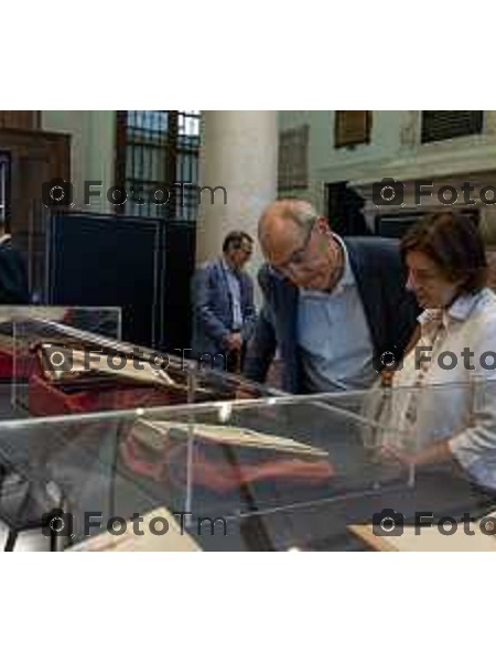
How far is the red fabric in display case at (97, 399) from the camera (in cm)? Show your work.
Edges: (27, 395), (187, 395)
Real size ≈ 36.9 cm
Size in the image = 187 - 27 = 160 px
Focal length ≈ 880 px
Depth = focal length × real size / size in the image = 880 × 36.9 / 160 = 202.9 cm
